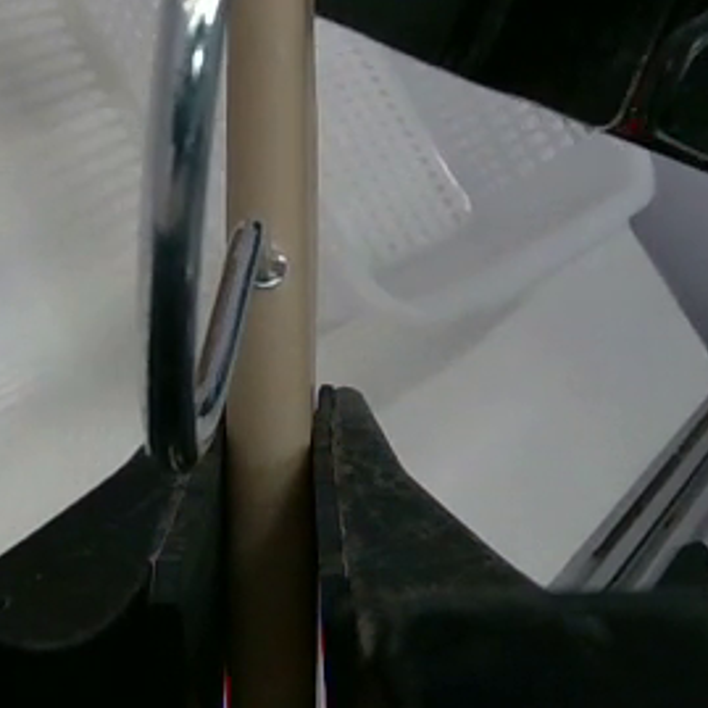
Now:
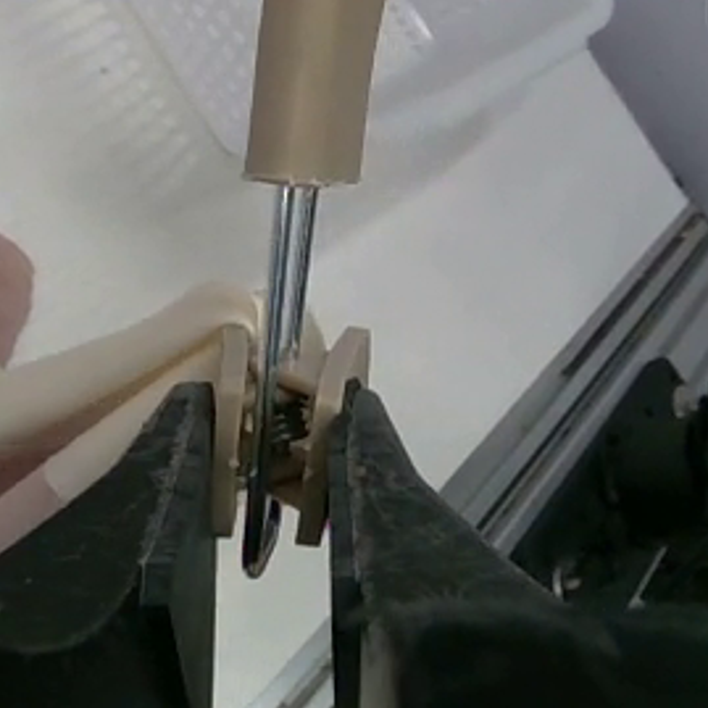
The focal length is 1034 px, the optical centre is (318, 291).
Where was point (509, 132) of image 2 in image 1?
[544, 302]
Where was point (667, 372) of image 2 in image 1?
[703, 557]
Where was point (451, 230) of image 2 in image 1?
[484, 403]
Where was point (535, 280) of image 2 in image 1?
[569, 456]
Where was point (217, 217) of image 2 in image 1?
hidden
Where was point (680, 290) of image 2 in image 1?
out of view
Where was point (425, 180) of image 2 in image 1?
[459, 350]
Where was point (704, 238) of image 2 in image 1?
out of view
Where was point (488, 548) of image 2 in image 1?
on the gripper
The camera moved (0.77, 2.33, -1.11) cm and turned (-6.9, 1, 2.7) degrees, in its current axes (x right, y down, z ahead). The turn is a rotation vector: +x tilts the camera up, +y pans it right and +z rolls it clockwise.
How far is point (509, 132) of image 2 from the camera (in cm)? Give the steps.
Same point in image 1: (544, 302)
Lens distortion: small
Without the rotation = (544, 302) rotated by (6.9, -1, -2.7) degrees = (524, 167)
Shift in y = 167 - 132 = 35 px
Pixels from centre = 167 - 291 = -124 px
Depth = (focal length × move down - pixels from centre × move ahead) / shift = (1034 × 2.33 - (-124) × (-1.11)) / 35 = (2409.22 - 137.64) / 35 = 2271.58 / 35 = 64.9 cm
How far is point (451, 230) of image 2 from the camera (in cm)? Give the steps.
Same point in image 1: (484, 403)
Lens distortion: small
Without the rotation = (484, 403) rotated by (6.9, -1, -2.7) degrees = (467, 271)
Shift in y = 271 - 230 = 41 px
Pixels from centre = 271 - 291 = -20 px
Depth = (focal length × move down - pixels from centre × move ahead) / shift = (1034 × 2.33 - (-20) × (-1.11)) / 41 = (2409.22 - 22.2) / 41 = 2387.02 / 41 = 58.2 cm
